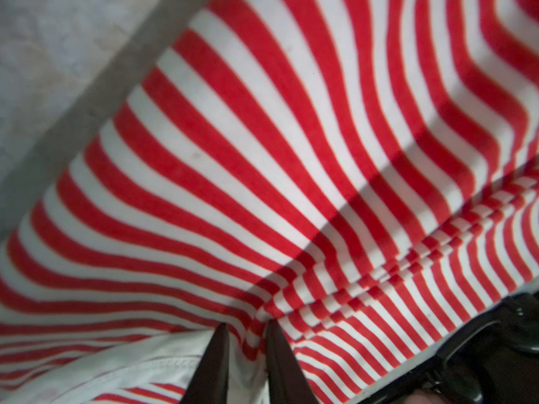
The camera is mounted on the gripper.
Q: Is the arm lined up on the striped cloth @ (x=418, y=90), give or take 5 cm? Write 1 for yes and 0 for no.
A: 0
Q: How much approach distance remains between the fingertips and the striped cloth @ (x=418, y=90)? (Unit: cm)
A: Still 0.9 cm.
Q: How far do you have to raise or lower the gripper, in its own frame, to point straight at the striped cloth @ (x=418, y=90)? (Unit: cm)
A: It's 8.3 cm up in the gripper's frame.
